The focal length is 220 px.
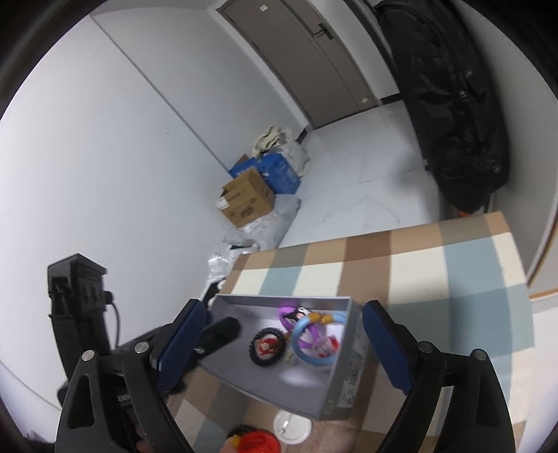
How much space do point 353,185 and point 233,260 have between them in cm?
76.9

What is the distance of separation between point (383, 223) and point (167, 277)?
40.70 inches

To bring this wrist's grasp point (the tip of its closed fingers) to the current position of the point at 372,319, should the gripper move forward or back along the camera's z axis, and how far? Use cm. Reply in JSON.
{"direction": "back", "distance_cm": 3.9}

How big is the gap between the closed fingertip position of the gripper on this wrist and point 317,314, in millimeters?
62

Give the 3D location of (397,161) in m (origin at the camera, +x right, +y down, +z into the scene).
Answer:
(0.635, -0.455, 1.036)

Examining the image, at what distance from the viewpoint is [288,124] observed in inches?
80.69

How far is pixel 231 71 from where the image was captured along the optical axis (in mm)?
1462

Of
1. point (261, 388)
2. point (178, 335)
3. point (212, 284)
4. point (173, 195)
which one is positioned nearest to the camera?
point (178, 335)

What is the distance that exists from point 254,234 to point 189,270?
402 mm

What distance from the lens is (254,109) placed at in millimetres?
1648

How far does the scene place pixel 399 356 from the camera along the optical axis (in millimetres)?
64

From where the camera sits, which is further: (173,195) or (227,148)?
(227,148)

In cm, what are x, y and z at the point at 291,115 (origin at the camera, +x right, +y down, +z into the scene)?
(7.6, -142.9, 213.6)

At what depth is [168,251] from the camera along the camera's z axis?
974mm

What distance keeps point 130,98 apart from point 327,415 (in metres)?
1.475

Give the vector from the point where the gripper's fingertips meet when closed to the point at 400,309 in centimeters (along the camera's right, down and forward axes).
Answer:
(11.1, 2.9, 5.1)

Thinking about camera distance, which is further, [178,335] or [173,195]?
[173,195]

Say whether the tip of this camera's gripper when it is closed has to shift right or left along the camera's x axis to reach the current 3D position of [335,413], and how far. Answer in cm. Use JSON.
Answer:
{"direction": "right", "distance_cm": 3.6}

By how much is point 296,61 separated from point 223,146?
55.58 inches

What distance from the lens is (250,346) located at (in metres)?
0.244

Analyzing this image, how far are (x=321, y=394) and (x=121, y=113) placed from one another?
1.381 m

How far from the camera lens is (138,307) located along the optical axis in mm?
805

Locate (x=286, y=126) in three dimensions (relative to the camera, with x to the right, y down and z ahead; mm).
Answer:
(22, -1210, 2018)

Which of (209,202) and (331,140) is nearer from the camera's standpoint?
(209,202)

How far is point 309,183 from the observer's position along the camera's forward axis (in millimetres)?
1422

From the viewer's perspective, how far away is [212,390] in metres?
0.229

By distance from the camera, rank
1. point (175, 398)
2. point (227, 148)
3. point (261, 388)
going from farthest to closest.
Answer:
1. point (227, 148)
2. point (175, 398)
3. point (261, 388)
